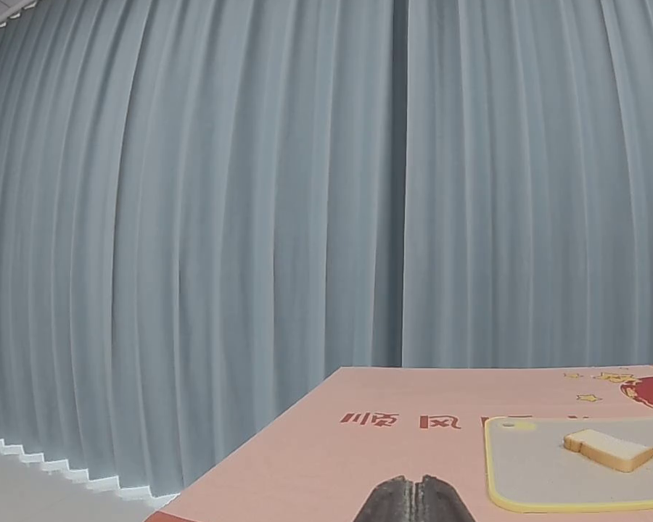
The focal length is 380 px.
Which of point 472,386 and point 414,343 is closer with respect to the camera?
point 472,386

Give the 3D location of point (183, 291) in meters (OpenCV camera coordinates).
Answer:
(-0.564, 0.114, 1.480)

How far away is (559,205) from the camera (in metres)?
1.112

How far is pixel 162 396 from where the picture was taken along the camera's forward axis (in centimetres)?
149.2

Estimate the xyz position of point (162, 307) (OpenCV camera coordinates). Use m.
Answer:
(-0.669, 0.177, 1.509)

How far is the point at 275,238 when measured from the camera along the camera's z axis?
1379mm

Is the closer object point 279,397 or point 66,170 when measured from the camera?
point 279,397

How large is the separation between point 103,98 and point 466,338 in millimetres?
1969

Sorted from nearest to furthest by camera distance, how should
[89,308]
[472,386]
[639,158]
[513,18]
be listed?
[472,386], [639,158], [513,18], [89,308]

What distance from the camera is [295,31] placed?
1.434 metres

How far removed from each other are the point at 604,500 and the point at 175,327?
4.914ft

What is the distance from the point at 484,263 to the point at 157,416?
56.60 inches

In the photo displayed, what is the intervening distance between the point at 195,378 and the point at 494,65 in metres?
1.648

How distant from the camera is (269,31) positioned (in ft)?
4.856

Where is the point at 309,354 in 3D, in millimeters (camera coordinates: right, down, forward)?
(-65, 326, 1309)

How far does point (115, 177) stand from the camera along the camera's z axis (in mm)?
1616

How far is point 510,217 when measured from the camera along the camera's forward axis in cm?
116.5

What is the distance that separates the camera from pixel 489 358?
1155mm

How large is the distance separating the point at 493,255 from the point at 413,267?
0.276m

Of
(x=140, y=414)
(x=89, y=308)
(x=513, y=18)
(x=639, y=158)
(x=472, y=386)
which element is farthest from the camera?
(x=89, y=308)

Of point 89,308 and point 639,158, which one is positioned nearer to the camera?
point 639,158

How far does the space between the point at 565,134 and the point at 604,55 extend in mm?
412

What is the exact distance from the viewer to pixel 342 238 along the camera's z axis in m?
1.298
